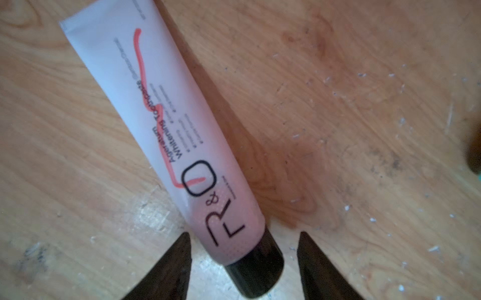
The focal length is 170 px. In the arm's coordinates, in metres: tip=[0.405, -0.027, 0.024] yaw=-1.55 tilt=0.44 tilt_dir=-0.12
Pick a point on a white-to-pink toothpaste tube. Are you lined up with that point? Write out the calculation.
White-to-pink toothpaste tube: at (160, 108)
Where the gripper would land: (241, 241)
Offset right in the picture ≈ -0.039 m
Offset up in the picture ≈ 0.068 m
Picture right, in the arm's axes = (cos(yaw), sin(yaw)) = (cos(-1.55), sin(-1.55)) = (0.021, -1.000)
Picture up, in the arm's axes = (-sin(yaw), cos(yaw)) = (1.000, 0.021)
Move = offset right × picture right + offset up × picture up = -0.039 × (0.021, -1.000) + 0.068 × (1.000, 0.021) = (0.067, 0.040) m
New position = tip + move = (0.405, -0.027) + (0.067, 0.040) = (0.472, 0.013) m
Length of the move = √(0.067² + 0.040²) = 0.078 m
Lined up (within 0.02 m)? 0.078 ≥ 0.02, so no
